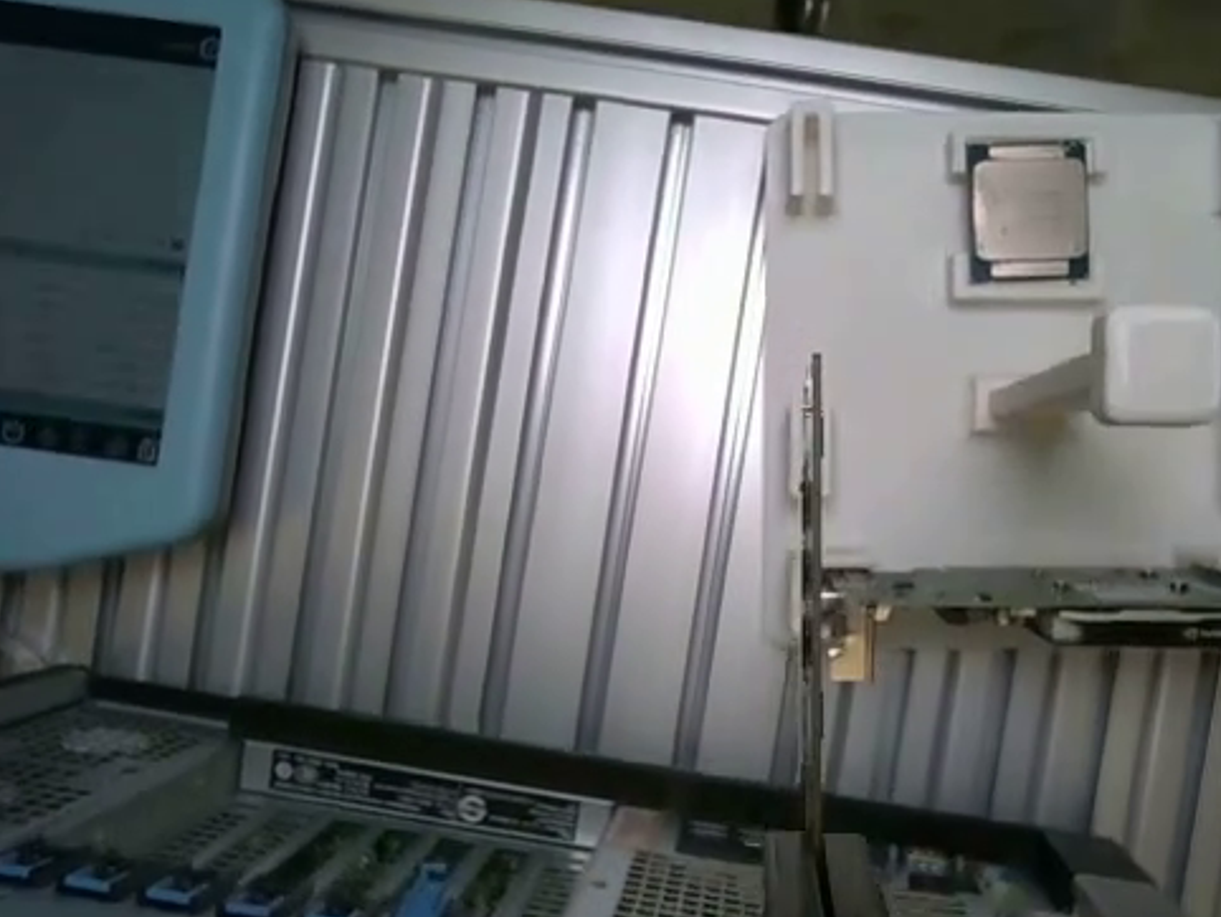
* **the square silver processor chip at pixel (1029,186) width, estimated:** 1.7 in
* **the square silver processor chip at pixel (1029,186) depth (from camera):** 14.7 in
